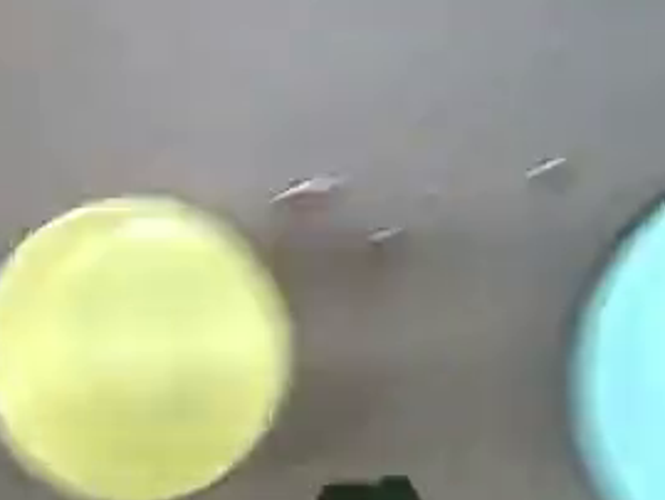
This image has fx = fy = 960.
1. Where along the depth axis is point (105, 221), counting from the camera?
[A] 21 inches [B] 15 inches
B
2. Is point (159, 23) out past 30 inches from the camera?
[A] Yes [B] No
B
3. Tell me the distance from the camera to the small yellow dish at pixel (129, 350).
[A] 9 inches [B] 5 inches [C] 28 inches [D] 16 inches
D
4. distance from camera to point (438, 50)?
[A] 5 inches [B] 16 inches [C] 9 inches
B
